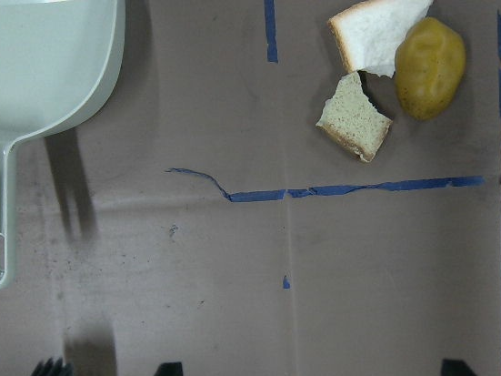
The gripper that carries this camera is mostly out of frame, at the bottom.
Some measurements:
* **gripper centering move for the white dustpan at (54, 52):** left 24.0cm, then up 19.5cm
* **remaining stroke from the fingertips to the white dustpan at (54, 52):** 28.7cm
